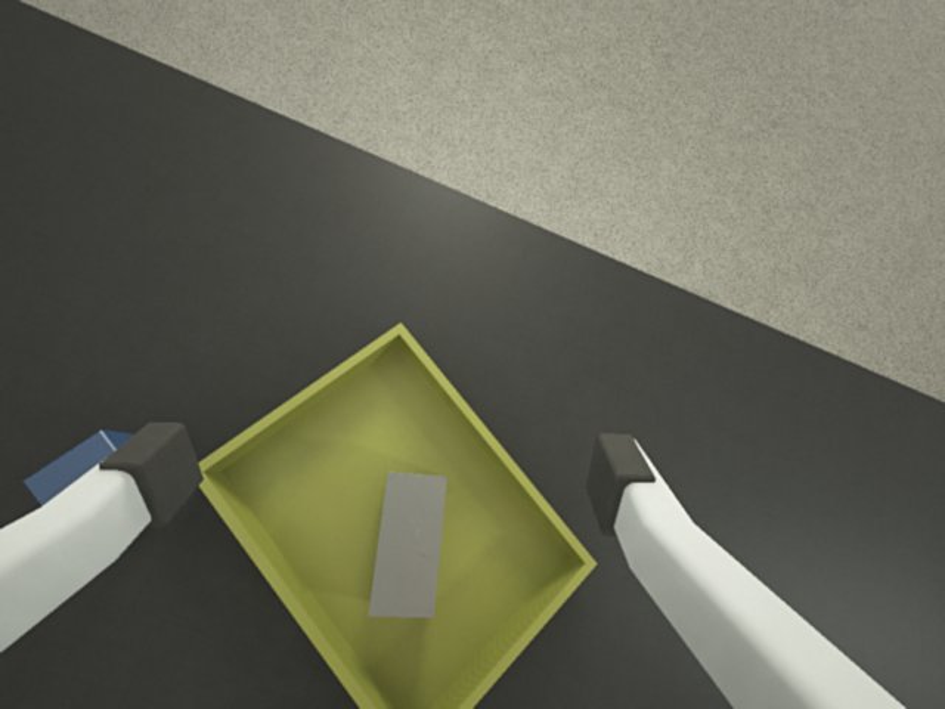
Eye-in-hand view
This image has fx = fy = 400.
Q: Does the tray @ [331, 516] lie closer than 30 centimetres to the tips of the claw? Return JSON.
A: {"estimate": true}
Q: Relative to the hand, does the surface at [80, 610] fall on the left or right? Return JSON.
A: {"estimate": "left"}
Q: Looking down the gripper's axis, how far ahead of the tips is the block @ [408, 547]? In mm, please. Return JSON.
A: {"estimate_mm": 82}
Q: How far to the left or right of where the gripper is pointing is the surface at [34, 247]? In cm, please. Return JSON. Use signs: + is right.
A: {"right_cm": -26.7}
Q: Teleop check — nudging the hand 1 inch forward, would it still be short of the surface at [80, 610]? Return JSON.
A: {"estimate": true}
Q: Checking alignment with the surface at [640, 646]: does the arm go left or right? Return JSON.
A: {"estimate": "right"}
